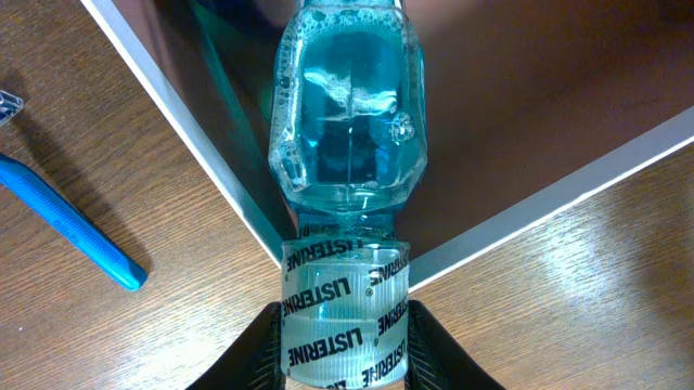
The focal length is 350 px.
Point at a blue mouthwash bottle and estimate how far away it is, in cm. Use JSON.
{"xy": [348, 137], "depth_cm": 7.7}
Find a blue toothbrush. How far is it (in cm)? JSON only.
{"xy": [20, 179], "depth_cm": 16.6}
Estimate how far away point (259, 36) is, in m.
0.166
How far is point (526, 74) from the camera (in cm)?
17.3
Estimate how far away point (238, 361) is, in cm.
6.3
